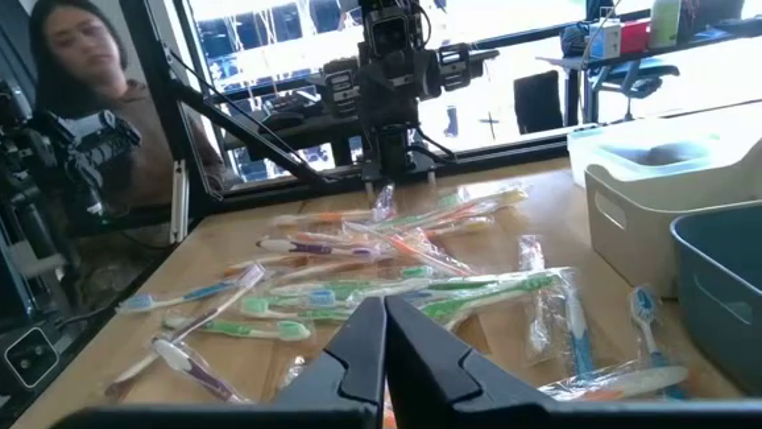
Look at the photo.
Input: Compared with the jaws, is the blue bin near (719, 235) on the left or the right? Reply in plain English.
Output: Right, no doubt.
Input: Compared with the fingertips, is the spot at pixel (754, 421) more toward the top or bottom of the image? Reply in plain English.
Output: The spot at pixel (754, 421) is nearer the bottom of the image than the fingertips.
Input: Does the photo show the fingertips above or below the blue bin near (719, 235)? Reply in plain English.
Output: The fingertips appear below the blue bin near (719, 235) in the photo.
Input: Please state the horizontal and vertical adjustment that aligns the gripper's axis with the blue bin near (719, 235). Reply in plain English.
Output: Move 0.255 m right and 0.050 m down.
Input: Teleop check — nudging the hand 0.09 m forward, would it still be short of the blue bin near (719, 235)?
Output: yep
